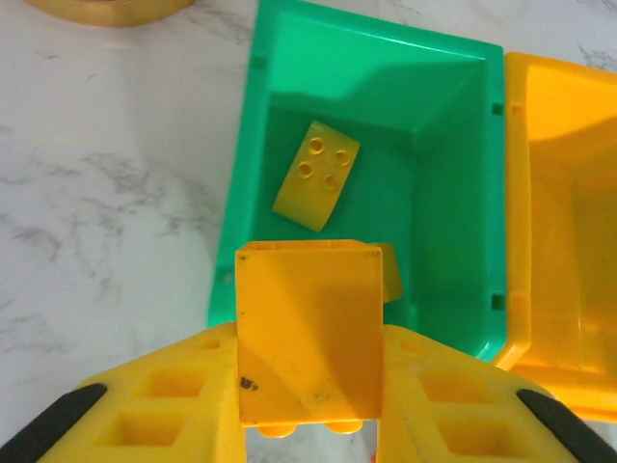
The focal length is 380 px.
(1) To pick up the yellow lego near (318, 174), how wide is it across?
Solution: 31 millimetres
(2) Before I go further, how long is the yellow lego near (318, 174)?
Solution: 57 millimetres
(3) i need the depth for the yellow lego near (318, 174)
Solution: 212 millimetres
